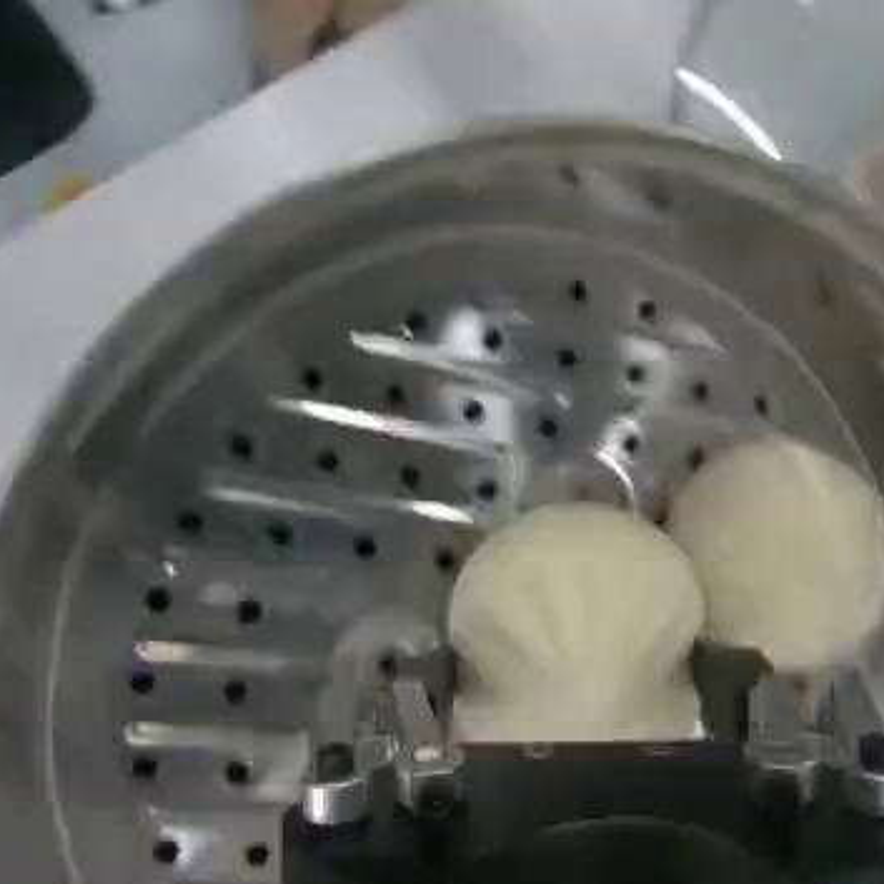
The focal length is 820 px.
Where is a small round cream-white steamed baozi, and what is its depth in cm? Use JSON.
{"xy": [780, 522], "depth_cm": 23.5}
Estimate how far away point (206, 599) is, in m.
0.225
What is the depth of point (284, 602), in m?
0.231
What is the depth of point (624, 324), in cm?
26.5
